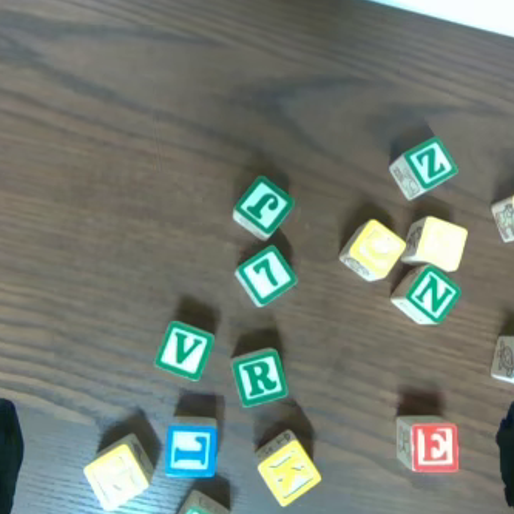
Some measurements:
[request] How much jaw opening does the red-edged block @ (x=428, y=453) require?
[reply] roughly 0.038 m
[request] Find the distance between the red-edged block @ (x=428, y=453) and the camera.
[reply] roughly 0.320 m
